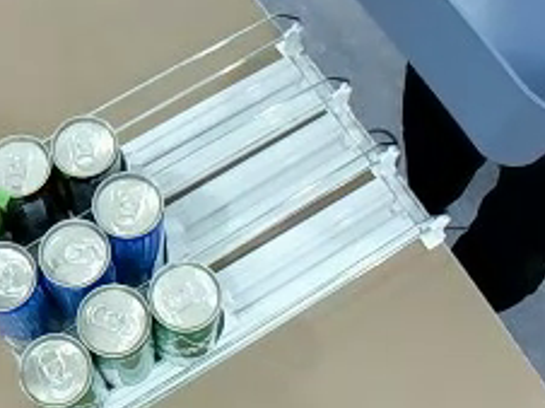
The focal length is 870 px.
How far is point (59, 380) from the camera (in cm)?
58.0
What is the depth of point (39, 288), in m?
0.618
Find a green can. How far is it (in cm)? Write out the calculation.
Pixel: (186, 290)
Endpoints: (152, 314), (219, 307)
Span in pixels = √((219 - 152)² + (314 - 307)²) = 67 px
True span ≈ 4.6 cm
Depth = focal length · true span / span in pixels = 870 · 4.6 / 67 = 59.7 cm
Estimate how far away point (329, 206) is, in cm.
76.6
